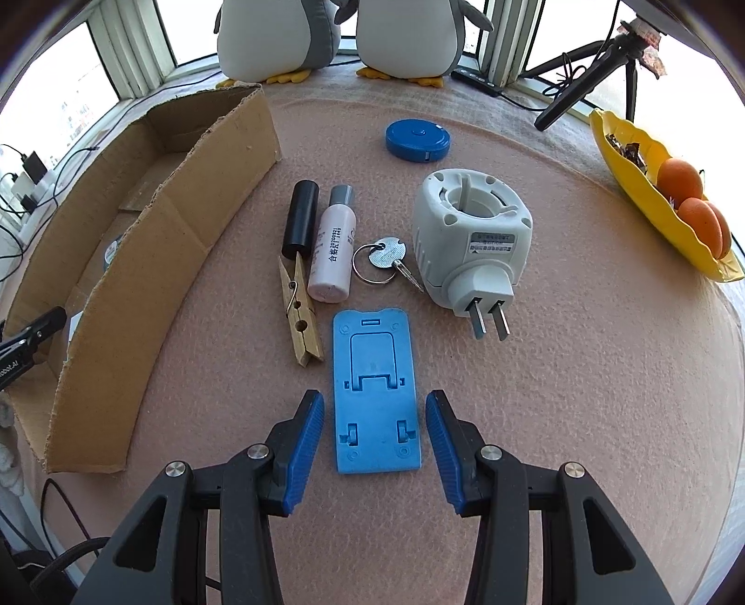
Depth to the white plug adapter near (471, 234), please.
About 0.10 m from the camera.
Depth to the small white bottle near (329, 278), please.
About 0.13 m from the camera.
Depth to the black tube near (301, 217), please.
About 0.15 m from the camera.
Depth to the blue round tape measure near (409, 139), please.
About 0.18 m from the camera.
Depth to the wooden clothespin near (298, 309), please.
About 0.13 m from the camera.
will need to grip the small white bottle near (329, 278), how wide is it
Just about 0.02 m.
